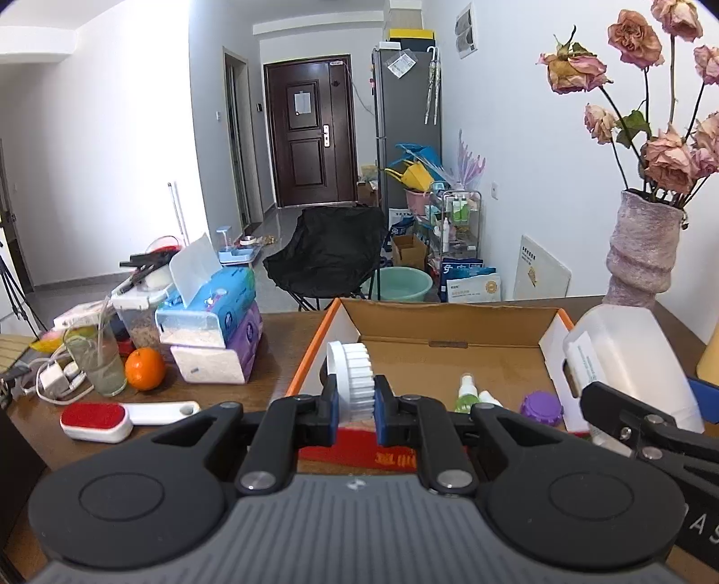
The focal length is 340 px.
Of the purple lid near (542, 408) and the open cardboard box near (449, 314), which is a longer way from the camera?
Farther: the open cardboard box

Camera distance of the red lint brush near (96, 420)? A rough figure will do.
Somewhere near 32 cm.

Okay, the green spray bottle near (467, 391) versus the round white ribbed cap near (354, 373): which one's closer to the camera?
The round white ribbed cap is in front.

